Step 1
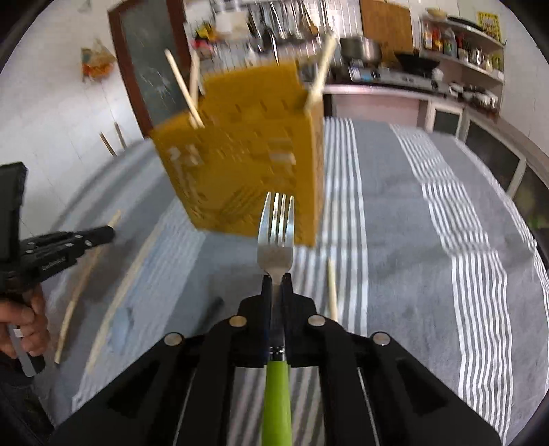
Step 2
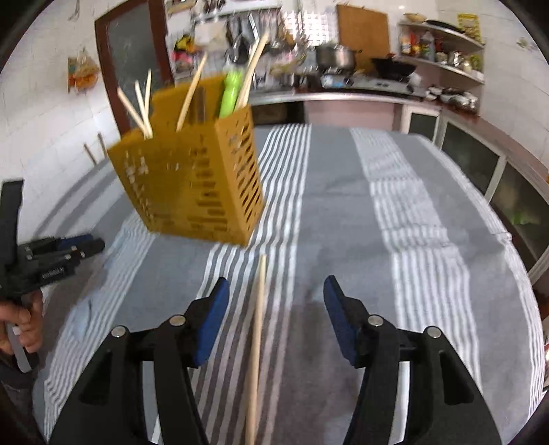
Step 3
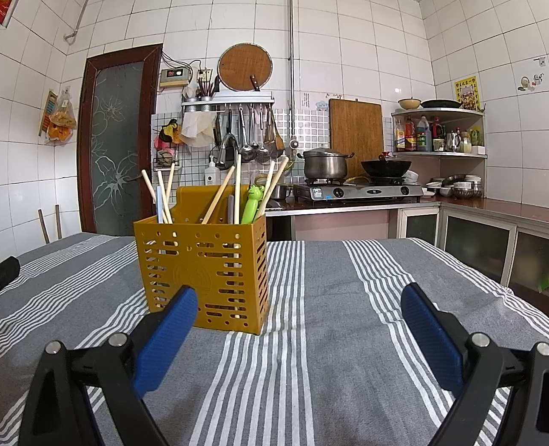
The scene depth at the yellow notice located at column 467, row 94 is 144 centimetres.
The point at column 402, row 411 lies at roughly 14 centimetres from the camera.
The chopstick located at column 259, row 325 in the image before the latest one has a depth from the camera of 15 centimetres.
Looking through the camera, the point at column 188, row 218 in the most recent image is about 35 centimetres away.
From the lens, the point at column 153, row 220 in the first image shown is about 27 centimetres away.
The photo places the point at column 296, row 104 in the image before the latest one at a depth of 93 centimetres.
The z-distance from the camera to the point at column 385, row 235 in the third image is 134 centimetres.
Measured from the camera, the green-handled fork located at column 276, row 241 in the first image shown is 13 centimetres away.
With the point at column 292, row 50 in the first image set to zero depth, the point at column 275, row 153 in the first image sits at -87 centimetres.
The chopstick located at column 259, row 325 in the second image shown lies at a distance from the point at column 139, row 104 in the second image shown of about 28 centimetres.
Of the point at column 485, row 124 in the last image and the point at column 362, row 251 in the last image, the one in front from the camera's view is the point at column 362, row 251 in the last image.
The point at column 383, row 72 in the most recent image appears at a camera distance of 169 centimetres.
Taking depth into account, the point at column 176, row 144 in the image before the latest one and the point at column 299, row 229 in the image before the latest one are 15 centimetres apart.
